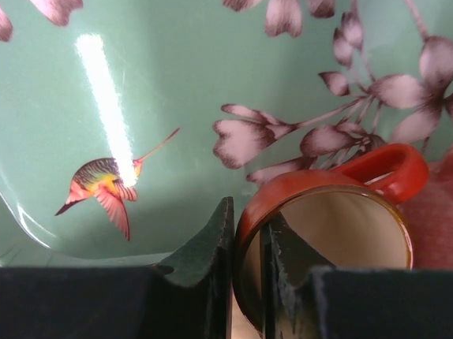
**How far left/right must the TCP travel to sit in line with the mug at (338, 210)?**
Right by 3.8 centimetres.

